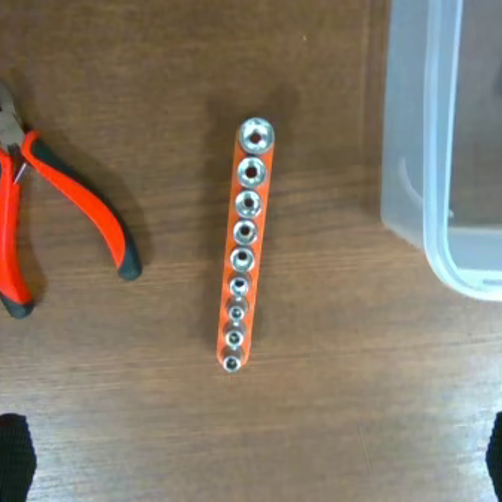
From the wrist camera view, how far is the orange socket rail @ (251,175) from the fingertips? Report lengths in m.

0.152m

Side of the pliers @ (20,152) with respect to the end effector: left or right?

left

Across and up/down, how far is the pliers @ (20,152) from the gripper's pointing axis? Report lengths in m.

left by 0.116m, up by 0.021m

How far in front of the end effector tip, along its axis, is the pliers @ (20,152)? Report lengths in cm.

15.7cm

